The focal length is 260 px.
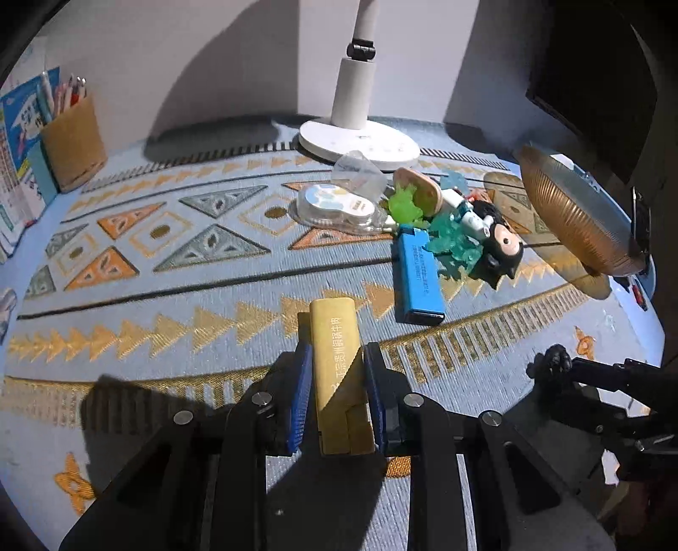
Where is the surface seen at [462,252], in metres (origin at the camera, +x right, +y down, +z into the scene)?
(0.093, -0.023, 0.175)

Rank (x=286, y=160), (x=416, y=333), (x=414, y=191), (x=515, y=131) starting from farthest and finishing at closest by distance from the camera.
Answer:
(x=515, y=131) > (x=286, y=160) > (x=414, y=191) > (x=416, y=333)

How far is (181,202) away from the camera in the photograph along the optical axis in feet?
0.655

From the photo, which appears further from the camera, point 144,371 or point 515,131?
point 515,131

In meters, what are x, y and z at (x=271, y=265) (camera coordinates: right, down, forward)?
(-0.042, -0.012, 0.167)

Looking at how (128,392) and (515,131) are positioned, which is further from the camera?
(515,131)

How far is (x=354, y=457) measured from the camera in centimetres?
10.2

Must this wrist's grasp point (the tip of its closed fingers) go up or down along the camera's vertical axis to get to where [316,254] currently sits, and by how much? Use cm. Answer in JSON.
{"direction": "up", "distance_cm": 5.4}

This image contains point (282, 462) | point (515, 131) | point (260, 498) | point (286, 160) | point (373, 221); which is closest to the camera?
point (260, 498)

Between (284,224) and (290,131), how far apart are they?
211 mm

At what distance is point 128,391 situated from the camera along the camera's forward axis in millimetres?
99

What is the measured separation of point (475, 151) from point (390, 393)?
491 mm

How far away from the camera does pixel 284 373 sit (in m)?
0.096

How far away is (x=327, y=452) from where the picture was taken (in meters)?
0.095

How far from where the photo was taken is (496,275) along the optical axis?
0.628ft

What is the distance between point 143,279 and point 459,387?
215mm

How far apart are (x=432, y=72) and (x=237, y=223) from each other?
410mm

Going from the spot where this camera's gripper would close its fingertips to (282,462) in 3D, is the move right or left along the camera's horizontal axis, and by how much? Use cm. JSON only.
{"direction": "left", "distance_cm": 2.4}

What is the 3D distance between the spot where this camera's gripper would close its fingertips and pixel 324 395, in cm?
2.8

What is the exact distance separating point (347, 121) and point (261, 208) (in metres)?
0.195

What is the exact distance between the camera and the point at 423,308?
5.70 inches

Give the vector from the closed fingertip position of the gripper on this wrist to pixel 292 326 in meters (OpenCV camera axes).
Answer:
(-0.024, -0.011, 0.011)

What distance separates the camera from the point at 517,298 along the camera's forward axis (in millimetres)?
178

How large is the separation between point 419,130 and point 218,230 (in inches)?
15.55

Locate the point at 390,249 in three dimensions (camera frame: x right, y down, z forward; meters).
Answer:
(0.040, -0.025, 0.190)

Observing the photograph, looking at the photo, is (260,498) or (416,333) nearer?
(260,498)

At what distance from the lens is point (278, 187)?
0.736 feet
